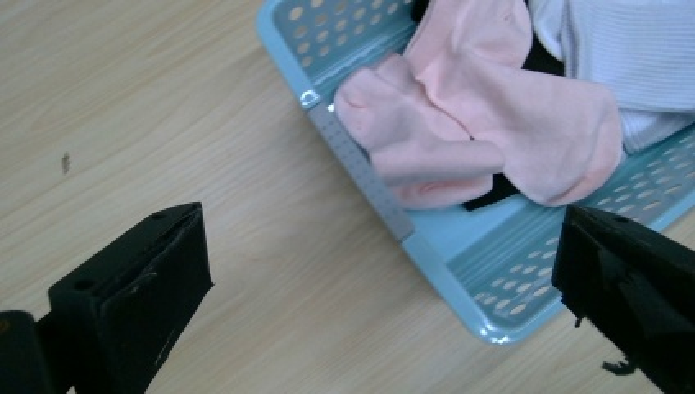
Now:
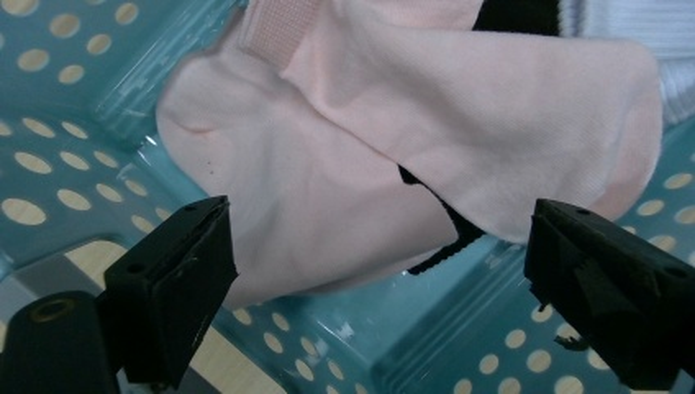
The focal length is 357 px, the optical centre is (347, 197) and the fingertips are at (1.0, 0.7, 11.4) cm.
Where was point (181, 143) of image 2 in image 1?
[345, 111]
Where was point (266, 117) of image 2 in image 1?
[399, 102]
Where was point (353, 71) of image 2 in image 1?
[457, 78]
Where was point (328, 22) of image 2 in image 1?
[444, 56]
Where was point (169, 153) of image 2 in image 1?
[338, 114]
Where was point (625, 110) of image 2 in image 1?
[599, 119]
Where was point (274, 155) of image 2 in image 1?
[399, 121]
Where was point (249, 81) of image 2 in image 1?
[392, 84]
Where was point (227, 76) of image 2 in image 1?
[380, 79]
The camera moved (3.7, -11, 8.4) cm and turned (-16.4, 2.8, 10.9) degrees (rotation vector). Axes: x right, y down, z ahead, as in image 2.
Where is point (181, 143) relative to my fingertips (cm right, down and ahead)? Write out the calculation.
Match in image 1: (345, 111)
Lens distortion: small
Without the rotation = (345, 111) rotated by (16.4, -2.8, -10.9) degrees = (297, -4)
Shift in y = -4 - 143 = -147 px
Pixels from centre = -4 - 197 = -201 px
Depth = (focal length * move down - pixels from centre * move ahead) / shift = (357 * (-11) - (-201) * 8.4) / (-147) = (-3927 - (-1688.4)) / (-147) = -2238.6 / (-147) = 15.2 cm
Right of the camera = (x - centre x) * depth / focal length = (181 - 347) * 15.2 / 357 = -7.1 cm
Down from the camera = (y - centre y) * depth / focal length = (143 - 197) * 15.2 / 357 = -2.3 cm
Offset = (right, down, depth) - fingertips = (-7.1, -2.3, 15.2) - (1.0, 0.7, 11.4) = (-8.1, -3.0, 3.8) cm
Between the fingers? no
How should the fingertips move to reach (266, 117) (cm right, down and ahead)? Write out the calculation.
Match in image 1: (399, 102)
Lens distortion: small
Without the rotation = (399, 102) rotated by (16.4, -2.8, -10.9) degrees = (355, -27)
Shift in y = -27 - 117 = -144 px
Pixels from centre = -27 - 197 = -224 px
Depth = (focal length * move down - pixels from centre * move ahead) / shift = (357 * (-11) - (-224) * 8.4) / (-144) = (-3927 - (-1881.6)) / (-144) = -2045.4 / (-144) = 14.2 cm
Right of the camera = (x - centre x) * depth / focal length = (266 - 347) * 14.2 / 357 = -3.2 cm
Down from the camera = (y - centre y) * depth / focal length = (117 - 197) * 14.2 / 357 = -3.2 cm
Offset = (right, down, depth) - fingertips = (-3.2, -3.2, 14.2) - (1.0, 0.7, 11.4) = (-4.2, -3.9, 2.8) cm
Between the fingers? no
